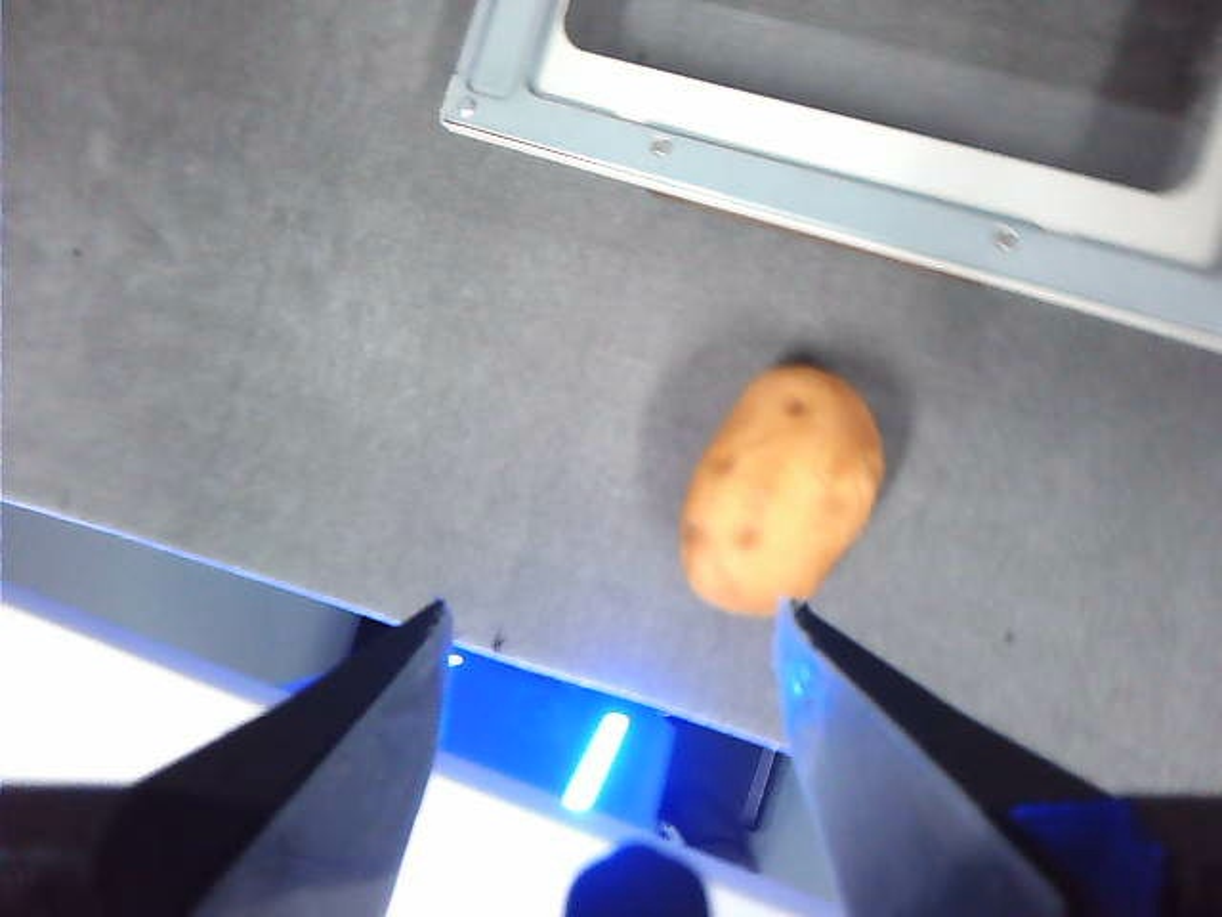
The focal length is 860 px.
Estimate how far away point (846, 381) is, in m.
0.345
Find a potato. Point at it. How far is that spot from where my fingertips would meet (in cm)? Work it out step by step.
Where the fingertips would meet: pixel (625, 621), depth ≈ 13.4 cm
Potato: pixel (787, 478), depth ≈ 29.3 cm
Forward = object depth - fingertip depth = 29.3 - 13.4 = 15.9 cm
Right of the fingertips ≈ 5.5 cm
Down from the fingertips ≈ -1.8 cm
Total distance = sqrt(forward^2 + right^2 + down^2) = sqrt(15.9^2 + 5.5^2 + (-1.8)^2) = 16.9 cm
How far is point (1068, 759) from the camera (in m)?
0.331
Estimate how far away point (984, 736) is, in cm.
7.9
